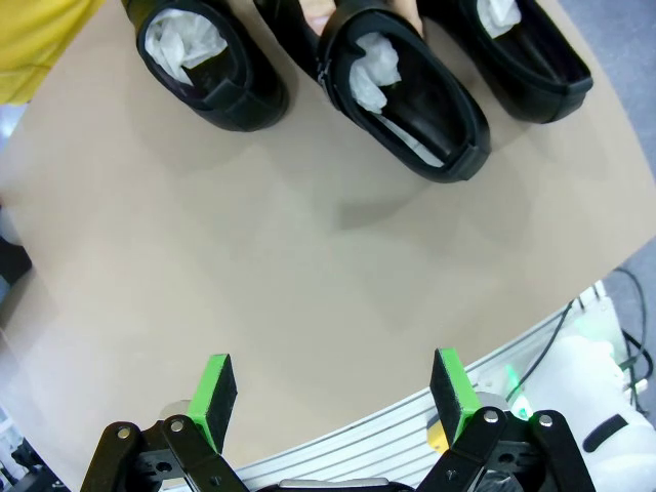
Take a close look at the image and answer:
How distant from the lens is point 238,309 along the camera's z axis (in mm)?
388

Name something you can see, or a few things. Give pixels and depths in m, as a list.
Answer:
- shoes [205,62]: 0.296 m

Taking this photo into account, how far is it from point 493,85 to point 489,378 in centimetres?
40.3

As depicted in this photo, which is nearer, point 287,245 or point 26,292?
point 287,245

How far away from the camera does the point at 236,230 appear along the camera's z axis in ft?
1.201

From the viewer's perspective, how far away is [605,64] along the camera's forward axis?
940 mm

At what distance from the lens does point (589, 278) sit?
1.046 feet

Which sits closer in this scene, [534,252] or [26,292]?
[534,252]

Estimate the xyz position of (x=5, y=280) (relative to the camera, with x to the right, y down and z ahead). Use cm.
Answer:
(-44.5, 3.8, 37.5)

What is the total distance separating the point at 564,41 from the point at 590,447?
1.267 ft

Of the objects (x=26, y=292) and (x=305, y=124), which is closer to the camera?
(x=305, y=124)

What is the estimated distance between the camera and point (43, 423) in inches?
21.14

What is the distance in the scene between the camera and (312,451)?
59.0cm

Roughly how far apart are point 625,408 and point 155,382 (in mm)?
584

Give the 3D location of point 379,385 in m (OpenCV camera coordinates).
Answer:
(0.057, 0.144, 0.384)

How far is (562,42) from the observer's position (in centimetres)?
20.1

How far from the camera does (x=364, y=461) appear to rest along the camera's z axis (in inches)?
22.77

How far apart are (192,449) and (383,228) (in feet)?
0.938
